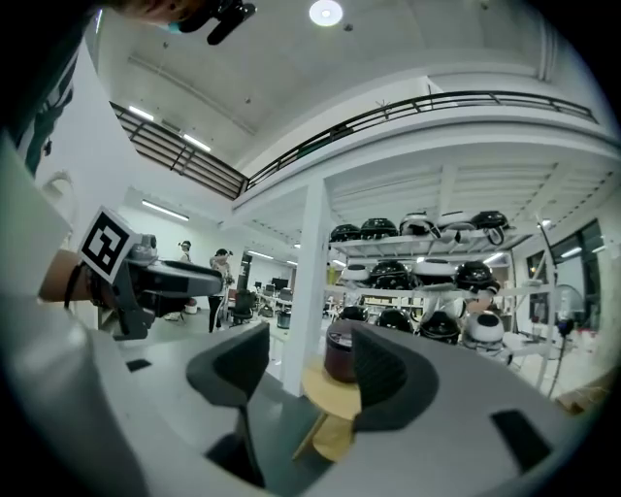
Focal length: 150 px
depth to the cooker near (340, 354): 505 mm
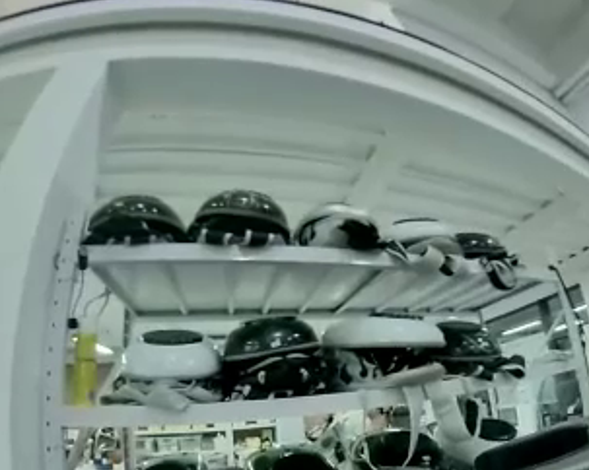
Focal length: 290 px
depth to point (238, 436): 4255 mm
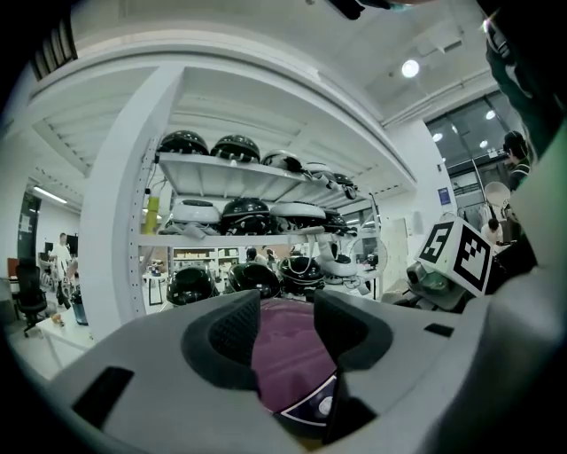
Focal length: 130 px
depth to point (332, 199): 1432 mm
